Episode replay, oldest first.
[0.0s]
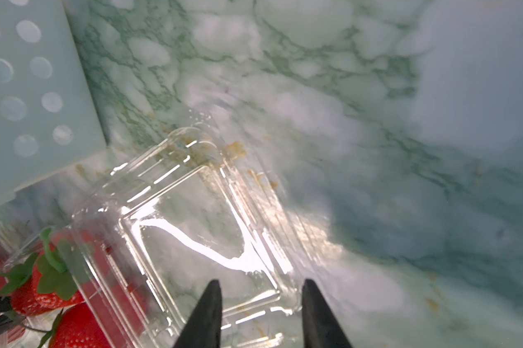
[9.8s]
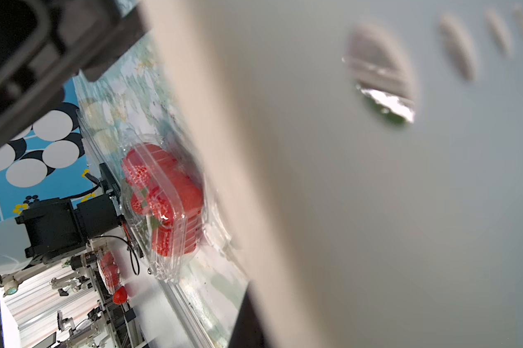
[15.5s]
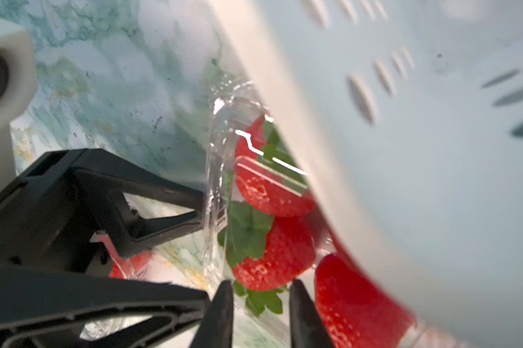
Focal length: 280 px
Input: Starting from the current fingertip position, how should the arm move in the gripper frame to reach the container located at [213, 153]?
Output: left 2.0 cm, up 1.5 cm and forward 6.8 cm
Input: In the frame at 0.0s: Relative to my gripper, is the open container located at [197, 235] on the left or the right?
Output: left
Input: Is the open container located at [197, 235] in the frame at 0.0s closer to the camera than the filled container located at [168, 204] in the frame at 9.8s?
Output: yes
